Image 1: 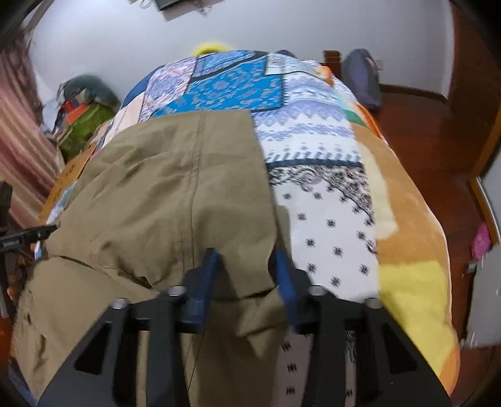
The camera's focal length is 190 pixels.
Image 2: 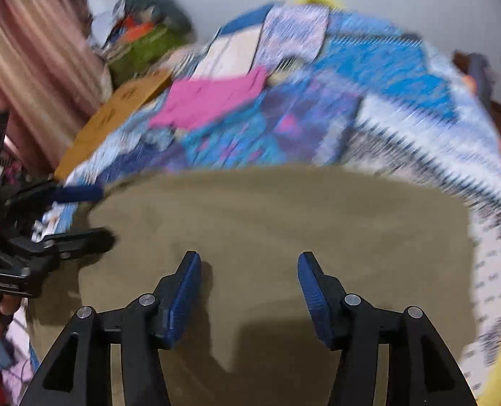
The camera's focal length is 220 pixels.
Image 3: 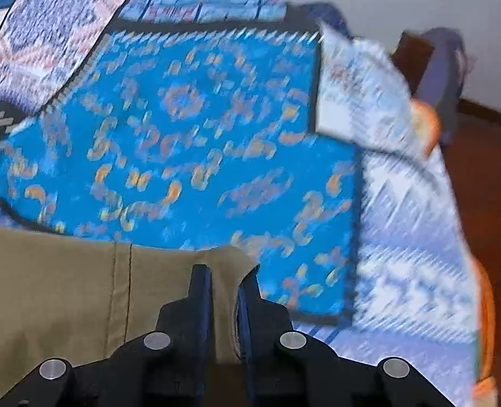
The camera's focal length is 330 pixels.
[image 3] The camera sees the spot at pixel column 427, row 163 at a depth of 26 cm.
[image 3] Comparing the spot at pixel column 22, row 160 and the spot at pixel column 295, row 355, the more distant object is the spot at pixel column 22, row 160.
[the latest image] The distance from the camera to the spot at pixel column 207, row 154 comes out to 21 cm.
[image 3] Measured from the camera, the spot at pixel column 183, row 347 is 8 cm away.
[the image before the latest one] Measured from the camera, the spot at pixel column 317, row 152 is 19 cm away.
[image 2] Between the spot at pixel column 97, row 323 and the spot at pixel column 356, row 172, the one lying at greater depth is the spot at pixel column 356, row 172.
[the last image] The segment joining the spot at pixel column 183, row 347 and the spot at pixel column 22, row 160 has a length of 16 cm.
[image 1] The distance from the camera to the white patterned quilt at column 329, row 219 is 14 cm.
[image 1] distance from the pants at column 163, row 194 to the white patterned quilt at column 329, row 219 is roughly 14 cm
